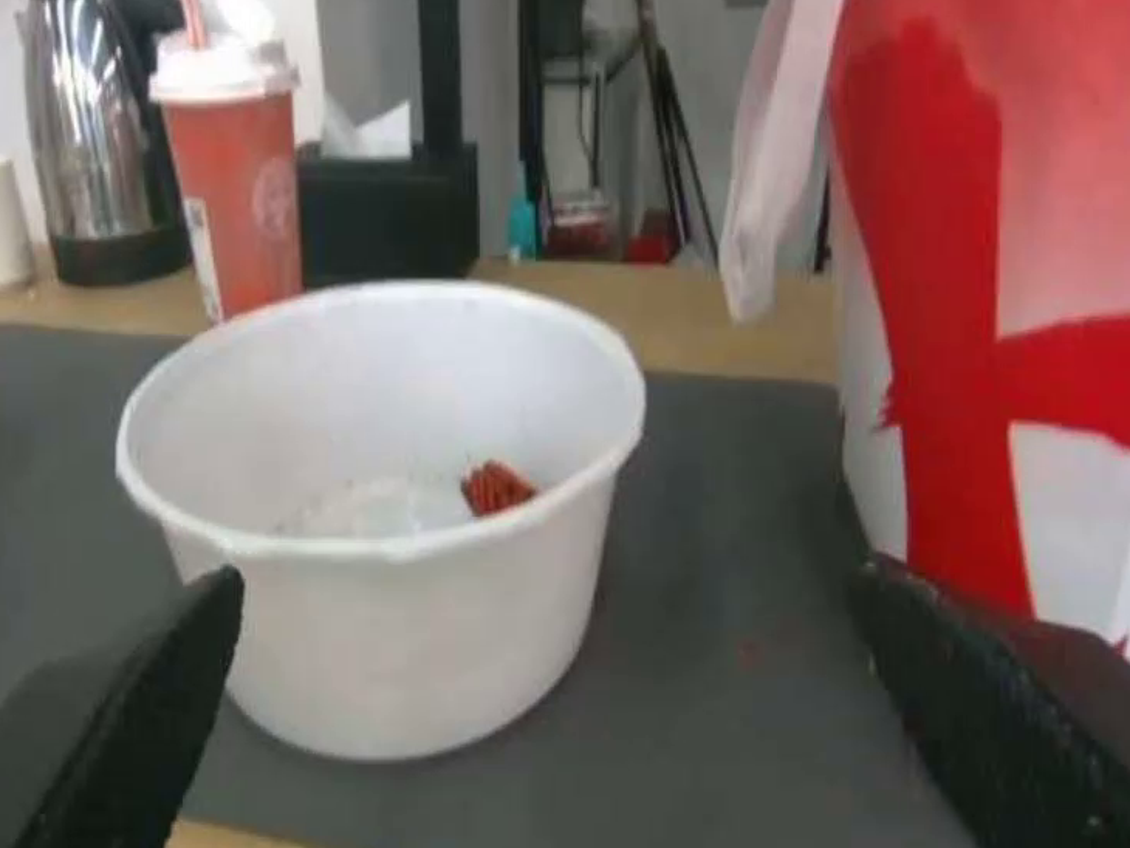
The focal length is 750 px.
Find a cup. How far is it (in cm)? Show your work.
Location: (225, 92)
Edges: (179, 178), (295, 175)
Apparent size = sqrt((295 - 179)**2 + (178 - 175)**2) = 116 px
Actual size ~ 7.0 cm
Distance = focal length * actual size / apparent size = 750 * 7.0 / 116 = 45.3 cm
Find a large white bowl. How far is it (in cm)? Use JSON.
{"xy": [400, 646], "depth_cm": 27.3}
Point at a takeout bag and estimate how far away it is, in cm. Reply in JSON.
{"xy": [1023, 99], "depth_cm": 21.0}
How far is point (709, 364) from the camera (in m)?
0.609
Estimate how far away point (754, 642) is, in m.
0.362
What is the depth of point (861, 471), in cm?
34.9
